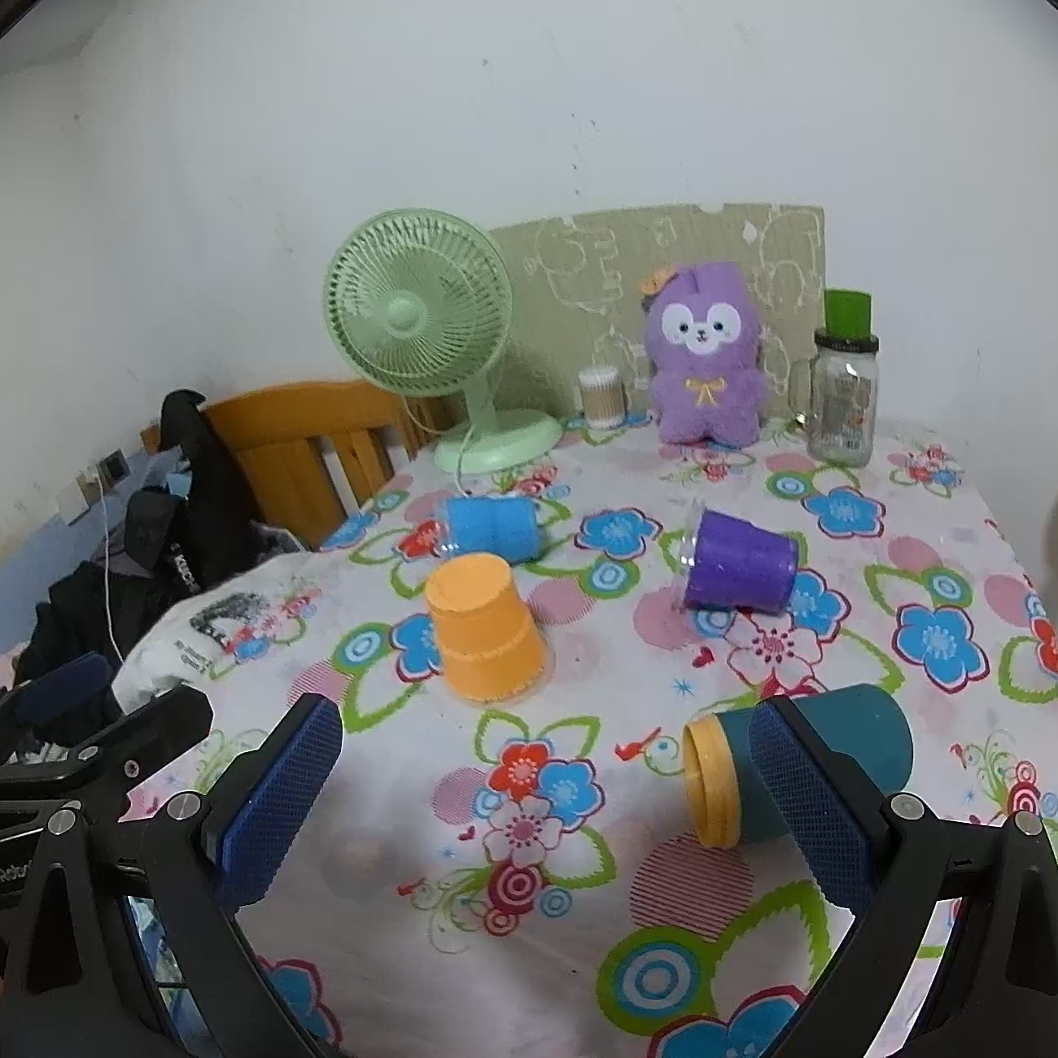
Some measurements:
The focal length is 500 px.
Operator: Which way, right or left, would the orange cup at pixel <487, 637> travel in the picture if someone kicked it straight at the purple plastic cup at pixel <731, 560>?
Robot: Right
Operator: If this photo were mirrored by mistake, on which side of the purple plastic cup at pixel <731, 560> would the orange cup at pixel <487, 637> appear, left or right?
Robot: Right
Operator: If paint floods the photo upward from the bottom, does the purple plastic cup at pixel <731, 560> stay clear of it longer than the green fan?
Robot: No
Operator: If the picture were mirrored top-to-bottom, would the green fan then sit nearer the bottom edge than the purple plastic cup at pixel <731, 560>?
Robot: Yes
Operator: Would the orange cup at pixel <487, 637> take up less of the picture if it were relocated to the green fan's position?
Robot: Yes
